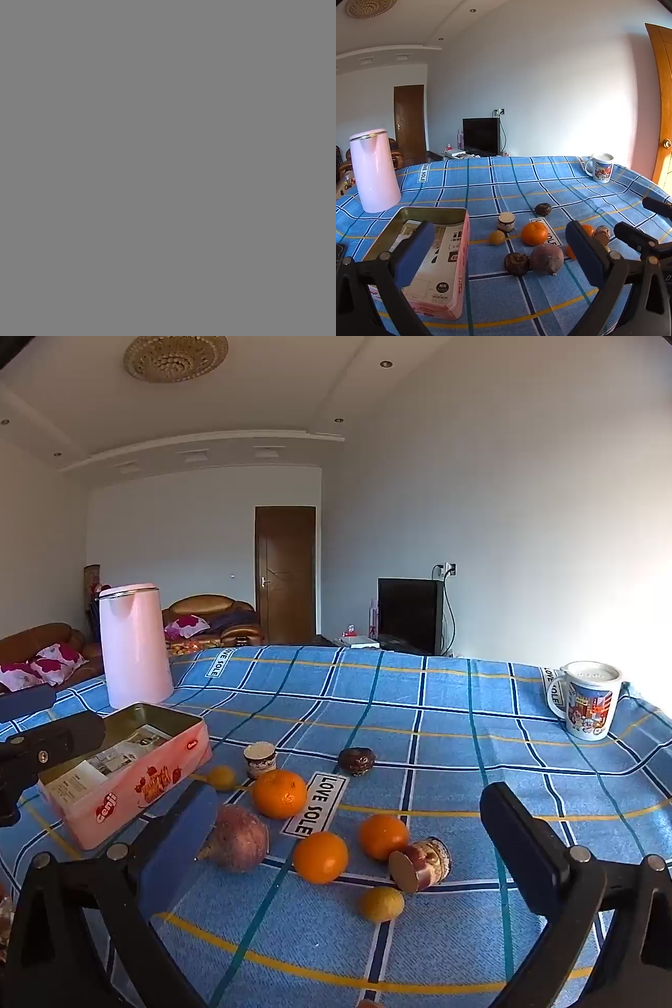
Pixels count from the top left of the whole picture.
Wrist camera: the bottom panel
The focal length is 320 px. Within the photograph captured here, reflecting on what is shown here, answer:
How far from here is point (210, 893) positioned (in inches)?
6.55

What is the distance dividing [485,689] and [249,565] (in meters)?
4.318

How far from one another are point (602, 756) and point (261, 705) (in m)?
0.513

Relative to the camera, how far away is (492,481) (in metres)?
1.280

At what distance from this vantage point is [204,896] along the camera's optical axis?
163mm

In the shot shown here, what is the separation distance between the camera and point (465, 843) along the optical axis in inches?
8.23

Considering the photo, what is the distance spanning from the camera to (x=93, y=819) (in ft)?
0.622

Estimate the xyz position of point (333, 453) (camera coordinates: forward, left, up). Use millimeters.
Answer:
(3528, 53, 2923)

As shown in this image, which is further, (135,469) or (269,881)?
(135,469)

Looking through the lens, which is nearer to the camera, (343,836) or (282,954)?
(282,954)

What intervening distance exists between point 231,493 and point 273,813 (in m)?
4.732

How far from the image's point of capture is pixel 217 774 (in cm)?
28.2

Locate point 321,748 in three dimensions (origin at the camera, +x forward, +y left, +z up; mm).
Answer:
(370, 18, -90)

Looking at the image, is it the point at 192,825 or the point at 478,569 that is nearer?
the point at 192,825

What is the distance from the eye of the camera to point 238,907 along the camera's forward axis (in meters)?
0.158

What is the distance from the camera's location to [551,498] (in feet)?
3.190

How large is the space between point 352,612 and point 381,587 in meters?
1.156
